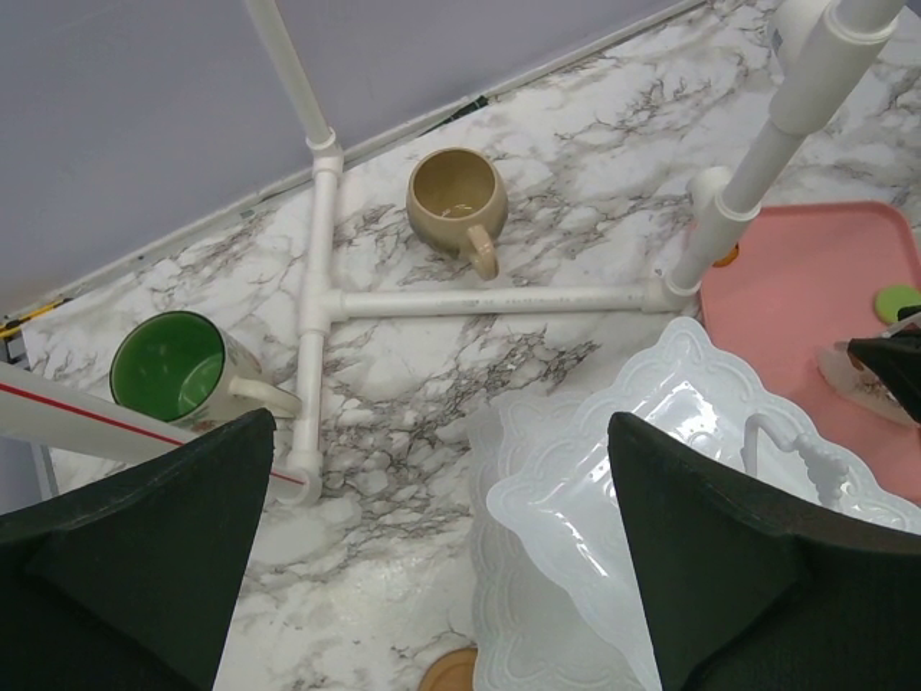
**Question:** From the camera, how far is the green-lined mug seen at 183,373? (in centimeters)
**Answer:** 53.3 centimeters

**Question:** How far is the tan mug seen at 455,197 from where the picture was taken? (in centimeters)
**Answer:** 58.8 centimeters

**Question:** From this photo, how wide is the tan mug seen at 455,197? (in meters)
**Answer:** 0.096 meters

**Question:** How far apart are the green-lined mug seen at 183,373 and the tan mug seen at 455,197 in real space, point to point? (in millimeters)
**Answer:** 319 millimeters

